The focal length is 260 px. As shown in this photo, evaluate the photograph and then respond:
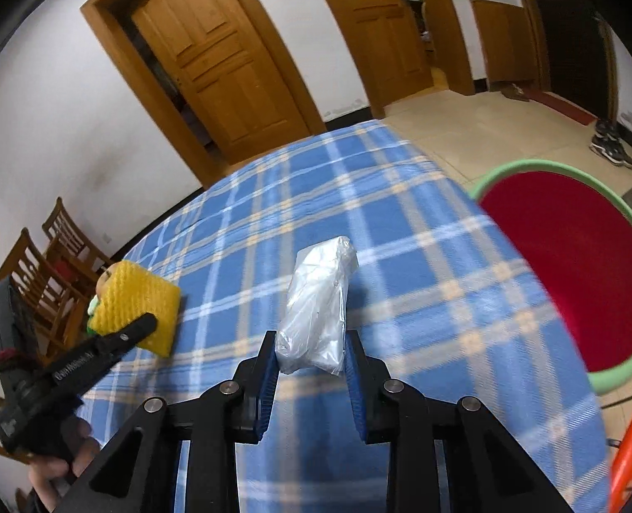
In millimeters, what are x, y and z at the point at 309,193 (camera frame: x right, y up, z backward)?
(-7, 66, -267)

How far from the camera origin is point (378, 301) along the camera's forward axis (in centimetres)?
15.9

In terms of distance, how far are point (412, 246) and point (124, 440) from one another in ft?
0.62

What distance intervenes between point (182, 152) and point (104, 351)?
182.2 cm

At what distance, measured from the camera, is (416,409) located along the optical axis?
60 millimetres

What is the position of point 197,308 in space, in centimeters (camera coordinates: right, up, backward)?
(-11.3, -4.8, -22.4)

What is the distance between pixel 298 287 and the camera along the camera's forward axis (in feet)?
0.41

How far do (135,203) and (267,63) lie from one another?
146.1 centimetres

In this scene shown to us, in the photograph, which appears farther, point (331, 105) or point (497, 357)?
point (331, 105)

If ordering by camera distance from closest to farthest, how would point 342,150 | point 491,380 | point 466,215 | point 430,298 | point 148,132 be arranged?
point 491,380 < point 430,298 < point 466,215 < point 342,150 < point 148,132

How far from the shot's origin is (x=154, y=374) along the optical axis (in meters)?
0.19

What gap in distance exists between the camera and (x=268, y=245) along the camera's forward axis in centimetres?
23.9

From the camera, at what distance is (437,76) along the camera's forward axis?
6.298 feet

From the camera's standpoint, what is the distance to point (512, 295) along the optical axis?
12.2cm

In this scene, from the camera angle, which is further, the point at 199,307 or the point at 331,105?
the point at 331,105

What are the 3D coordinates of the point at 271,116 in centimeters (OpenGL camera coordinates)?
(-33.1, 107.6, -173.3)

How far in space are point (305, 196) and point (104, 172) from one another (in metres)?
2.05

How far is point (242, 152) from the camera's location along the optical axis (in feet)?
6.53

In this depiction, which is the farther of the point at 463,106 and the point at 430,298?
the point at 463,106

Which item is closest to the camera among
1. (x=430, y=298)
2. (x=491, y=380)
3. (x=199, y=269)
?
(x=491, y=380)

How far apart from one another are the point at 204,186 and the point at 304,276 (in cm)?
191.1

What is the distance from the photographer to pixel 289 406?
135 mm

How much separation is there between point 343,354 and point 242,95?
80.21 inches
